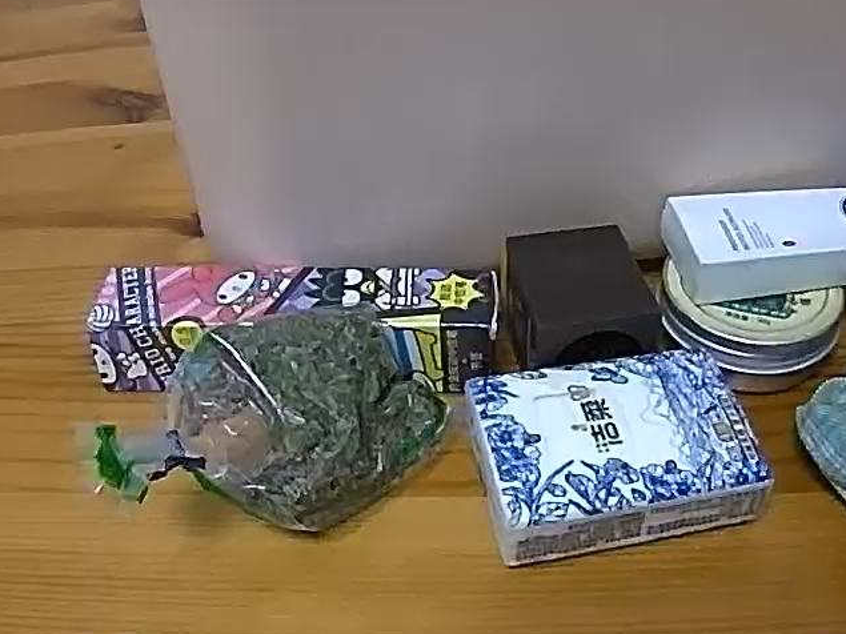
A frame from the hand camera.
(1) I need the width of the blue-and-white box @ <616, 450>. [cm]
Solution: 6.6 centimetres
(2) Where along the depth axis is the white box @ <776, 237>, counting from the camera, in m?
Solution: 0.259 metres
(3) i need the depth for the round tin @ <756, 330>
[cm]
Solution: 25.7 centimetres
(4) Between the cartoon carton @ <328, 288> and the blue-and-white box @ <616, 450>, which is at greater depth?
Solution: The cartoon carton
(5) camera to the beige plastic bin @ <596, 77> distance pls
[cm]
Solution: 24.0 centimetres
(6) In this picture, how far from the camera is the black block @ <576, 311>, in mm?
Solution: 246 millimetres
